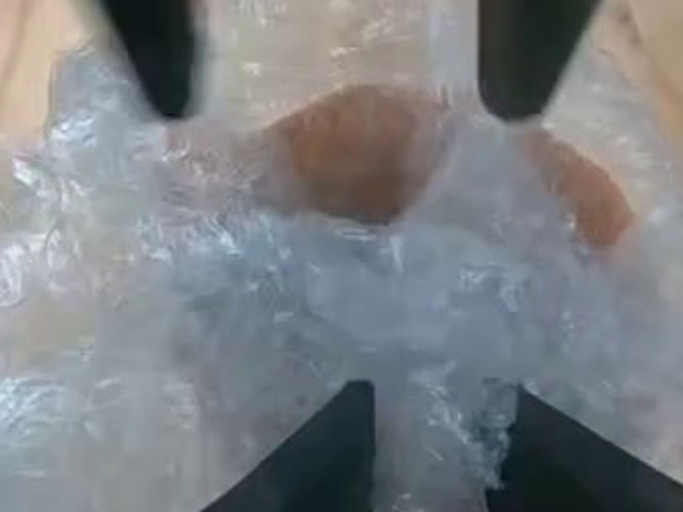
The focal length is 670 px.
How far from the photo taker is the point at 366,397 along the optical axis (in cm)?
9.6

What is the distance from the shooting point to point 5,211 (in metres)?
0.198

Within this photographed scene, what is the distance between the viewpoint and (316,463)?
7.3 cm

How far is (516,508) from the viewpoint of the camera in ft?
0.277

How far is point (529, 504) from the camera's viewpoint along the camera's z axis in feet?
0.264

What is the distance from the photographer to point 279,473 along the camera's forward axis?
0.071 m

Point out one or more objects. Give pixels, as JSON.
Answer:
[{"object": "mug", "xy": [360, 151]}, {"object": "bubble wrap", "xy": [434, 411]}]

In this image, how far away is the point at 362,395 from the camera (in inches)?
3.83

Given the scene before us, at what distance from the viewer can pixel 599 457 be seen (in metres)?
0.074
